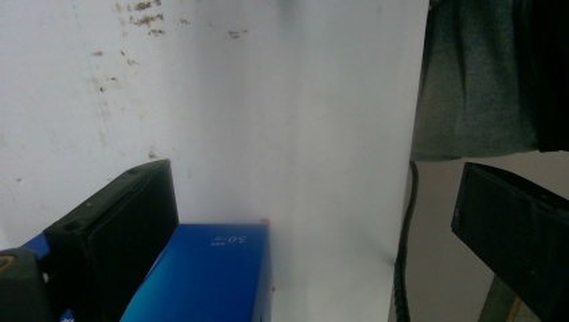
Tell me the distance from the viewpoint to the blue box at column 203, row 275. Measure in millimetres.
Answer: Its depth is about 246 mm.
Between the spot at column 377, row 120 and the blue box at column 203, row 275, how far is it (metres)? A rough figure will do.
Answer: roughly 0.21 m
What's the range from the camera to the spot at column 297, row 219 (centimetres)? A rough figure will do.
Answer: Roughly 31 cm.
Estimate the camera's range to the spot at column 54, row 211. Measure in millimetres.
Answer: Roughly 322 mm.
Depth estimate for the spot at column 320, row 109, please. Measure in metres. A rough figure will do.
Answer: Close to 0.27 m.
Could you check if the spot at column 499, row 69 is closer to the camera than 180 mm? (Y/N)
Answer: N
